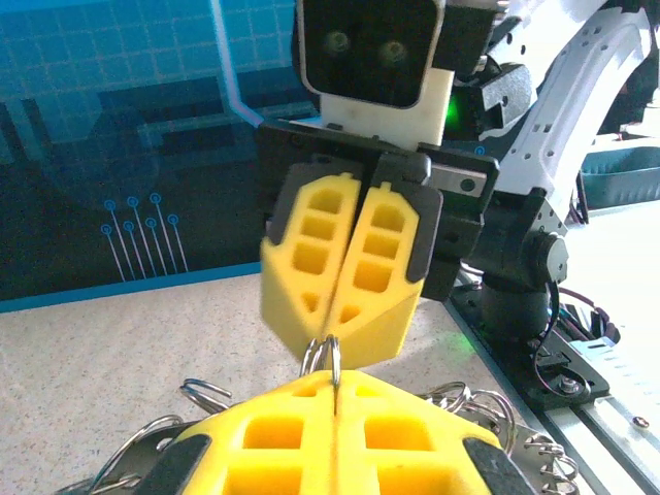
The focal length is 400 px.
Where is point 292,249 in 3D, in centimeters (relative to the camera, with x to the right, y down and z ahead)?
(-1.2, 0.1, 12.7)

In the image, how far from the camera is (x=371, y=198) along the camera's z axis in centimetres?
13.7

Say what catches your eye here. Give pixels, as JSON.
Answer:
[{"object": "floppy silvery-grey keyring", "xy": [322, 356]}]

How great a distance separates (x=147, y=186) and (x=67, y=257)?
0.191 meters

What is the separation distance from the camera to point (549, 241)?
1.072ft

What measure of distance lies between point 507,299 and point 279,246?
31.1cm

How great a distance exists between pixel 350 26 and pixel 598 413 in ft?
1.134

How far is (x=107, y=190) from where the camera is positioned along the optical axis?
634mm

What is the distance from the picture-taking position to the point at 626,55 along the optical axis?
1.142ft

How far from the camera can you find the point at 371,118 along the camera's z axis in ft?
0.532

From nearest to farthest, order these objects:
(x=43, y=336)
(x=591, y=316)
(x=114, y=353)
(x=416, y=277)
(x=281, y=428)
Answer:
(x=281, y=428)
(x=416, y=277)
(x=591, y=316)
(x=114, y=353)
(x=43, y=336)

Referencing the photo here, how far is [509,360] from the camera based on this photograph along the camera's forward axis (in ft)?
1.219

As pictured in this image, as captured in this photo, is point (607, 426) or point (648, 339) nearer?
point (607, 426)

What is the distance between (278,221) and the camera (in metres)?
0.132

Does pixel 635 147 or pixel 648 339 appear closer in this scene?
pixel 648 339

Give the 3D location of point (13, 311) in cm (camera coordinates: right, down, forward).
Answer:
(-49.1, 10.1, 61.6)

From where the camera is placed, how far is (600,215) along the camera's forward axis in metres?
0.679

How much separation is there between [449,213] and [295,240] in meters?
0.077
